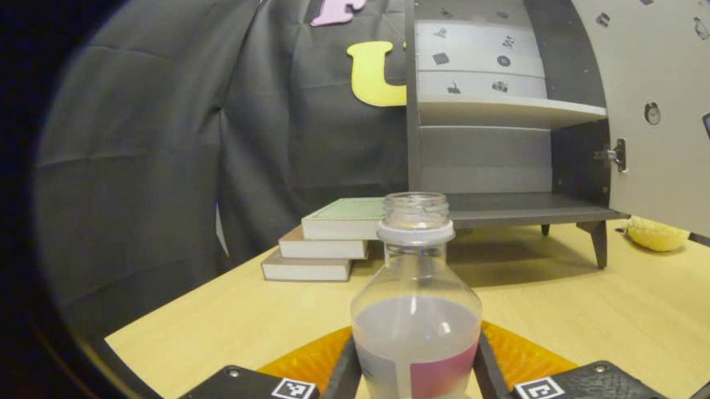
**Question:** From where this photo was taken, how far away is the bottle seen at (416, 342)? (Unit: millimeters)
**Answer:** The scene depth at the bottle seen at (416, 342) is 83 mm.

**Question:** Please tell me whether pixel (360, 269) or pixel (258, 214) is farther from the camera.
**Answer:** Depth comparison of pixel (360, 269) and pixel (258, 214): the farther is pixel (258, 214).

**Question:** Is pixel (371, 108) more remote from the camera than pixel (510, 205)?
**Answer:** yes

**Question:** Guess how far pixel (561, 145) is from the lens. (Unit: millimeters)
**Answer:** The image puts pixel (561, 145) at a depth of 478 mm.

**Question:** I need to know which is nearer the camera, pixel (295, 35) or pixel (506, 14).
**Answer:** Of the two, pixel (295, 35) and pixel (506, 14), the one nearest the camera is pixel (506, 14).

